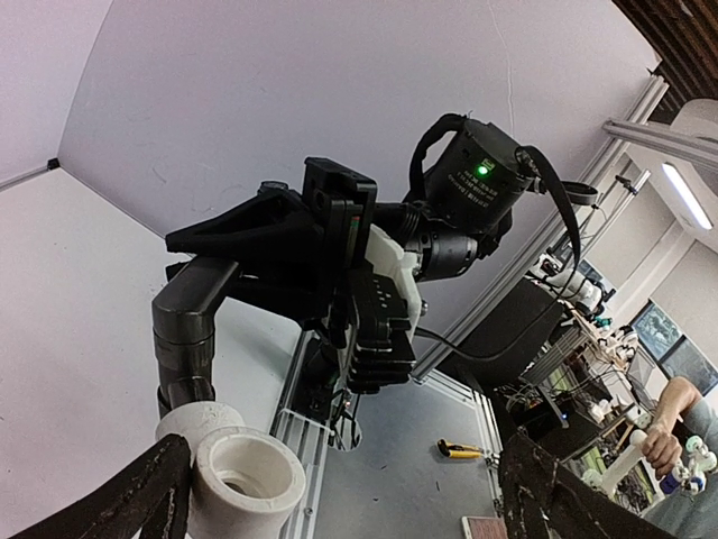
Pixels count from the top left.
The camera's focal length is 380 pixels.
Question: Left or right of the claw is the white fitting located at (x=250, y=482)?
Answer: From what I can see, left.

